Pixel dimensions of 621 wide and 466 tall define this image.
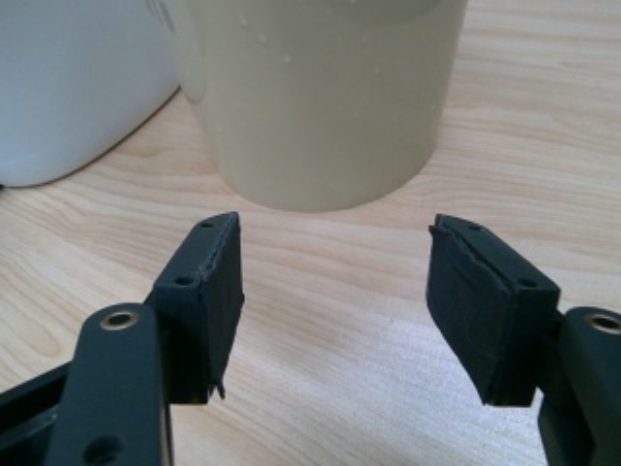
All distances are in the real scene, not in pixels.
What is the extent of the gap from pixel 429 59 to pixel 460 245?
0.374 feet

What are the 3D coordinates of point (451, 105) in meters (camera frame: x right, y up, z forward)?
(0.086, 0.078, 0.259)

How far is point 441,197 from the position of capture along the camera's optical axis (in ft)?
0.689

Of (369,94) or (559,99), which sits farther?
(559,99)

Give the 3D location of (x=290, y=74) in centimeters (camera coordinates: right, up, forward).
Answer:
(-0.7, 5.7, 15.2)

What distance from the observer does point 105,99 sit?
0.257 m

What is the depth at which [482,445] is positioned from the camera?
13.6 cm

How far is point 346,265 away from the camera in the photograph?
19.0 cm

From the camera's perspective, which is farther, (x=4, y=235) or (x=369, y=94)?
(x=4, y=235)

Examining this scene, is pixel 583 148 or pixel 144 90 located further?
pixel 144 90

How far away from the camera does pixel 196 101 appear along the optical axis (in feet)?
0.636

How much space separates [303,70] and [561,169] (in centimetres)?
14.3

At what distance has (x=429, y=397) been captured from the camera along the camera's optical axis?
0.148 metres

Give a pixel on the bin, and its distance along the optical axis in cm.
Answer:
(16, 88), 21.7 cm

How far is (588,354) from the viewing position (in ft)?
0.203

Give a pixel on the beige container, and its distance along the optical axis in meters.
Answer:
(319, 96), 0.161 meters

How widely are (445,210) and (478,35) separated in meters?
0.183

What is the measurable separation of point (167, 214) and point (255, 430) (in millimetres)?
126

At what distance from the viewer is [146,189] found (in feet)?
0.800
